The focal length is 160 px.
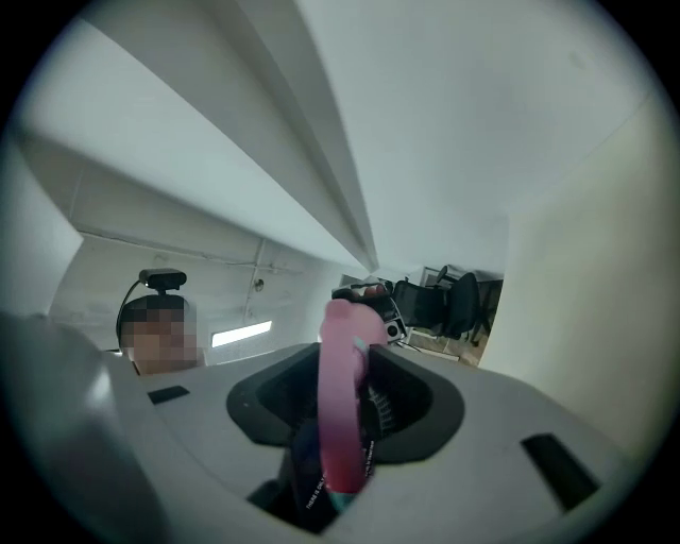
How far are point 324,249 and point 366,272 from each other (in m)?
2.008

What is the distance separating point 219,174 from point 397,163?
1.810ft

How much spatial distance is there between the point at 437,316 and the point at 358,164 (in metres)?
1.523

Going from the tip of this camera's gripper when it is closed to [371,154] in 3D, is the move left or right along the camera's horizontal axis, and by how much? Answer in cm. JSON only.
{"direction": "right", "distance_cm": 8.5}

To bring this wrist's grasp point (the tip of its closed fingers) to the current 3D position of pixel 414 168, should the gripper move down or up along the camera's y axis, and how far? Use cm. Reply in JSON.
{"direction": "up", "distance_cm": 34.5}

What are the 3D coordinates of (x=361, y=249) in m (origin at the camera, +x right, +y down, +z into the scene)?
(0.188, -0.212, 1.727)

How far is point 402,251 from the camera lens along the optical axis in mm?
1405

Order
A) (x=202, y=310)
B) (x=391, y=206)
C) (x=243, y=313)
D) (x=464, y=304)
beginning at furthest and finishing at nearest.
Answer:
(x=243, y=313) > (x=202, y=310) > (x=464, y=304) > (x=391, y=206)

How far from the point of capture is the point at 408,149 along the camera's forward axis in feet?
1.115

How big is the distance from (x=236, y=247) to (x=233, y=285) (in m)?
0.712

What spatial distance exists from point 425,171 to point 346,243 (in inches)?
31.00

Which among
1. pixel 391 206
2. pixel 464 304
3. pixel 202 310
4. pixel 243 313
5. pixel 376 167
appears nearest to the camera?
pixel 376 167

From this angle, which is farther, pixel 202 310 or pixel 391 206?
pixel 202 310

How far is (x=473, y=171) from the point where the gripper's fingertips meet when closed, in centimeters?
50.8

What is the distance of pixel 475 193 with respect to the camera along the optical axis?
38.8cm

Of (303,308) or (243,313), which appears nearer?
(243,313)

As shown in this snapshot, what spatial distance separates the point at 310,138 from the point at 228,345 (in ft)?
11.570

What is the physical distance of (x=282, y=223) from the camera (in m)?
0.917

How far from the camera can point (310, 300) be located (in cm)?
374.7

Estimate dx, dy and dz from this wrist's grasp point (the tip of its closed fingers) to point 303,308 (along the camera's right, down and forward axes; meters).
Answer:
(-0.998, 0.927, 3.673)

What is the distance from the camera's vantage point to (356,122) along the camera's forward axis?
0.306 m

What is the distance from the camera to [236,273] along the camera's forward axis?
7.425 ft

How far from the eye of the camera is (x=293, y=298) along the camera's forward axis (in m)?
3.861

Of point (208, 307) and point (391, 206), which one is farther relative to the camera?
point (208, 307)

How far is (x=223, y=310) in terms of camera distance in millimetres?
2183

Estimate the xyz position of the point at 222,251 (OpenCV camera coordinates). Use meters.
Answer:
(-1.555, -0.221, 1.752)

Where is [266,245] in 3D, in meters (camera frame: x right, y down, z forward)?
(-1.277, -0.369, 2.446)
